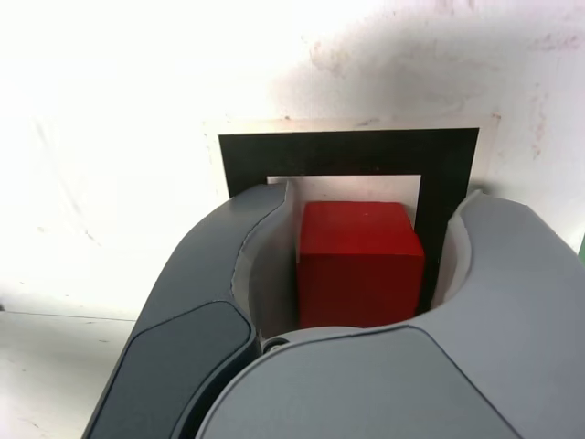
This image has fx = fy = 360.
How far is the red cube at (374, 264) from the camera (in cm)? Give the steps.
Physical size: about 4.1 cm
Endpoints: (297, 264), (423, 264)
Apparent size = 423 - 297 = 126 px
Depth = focal length * physical size / apparent size = 360 * 4.1 / 126 = 11.7 cm
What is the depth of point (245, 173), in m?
0.149
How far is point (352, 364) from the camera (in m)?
0.056
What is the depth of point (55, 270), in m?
0.196
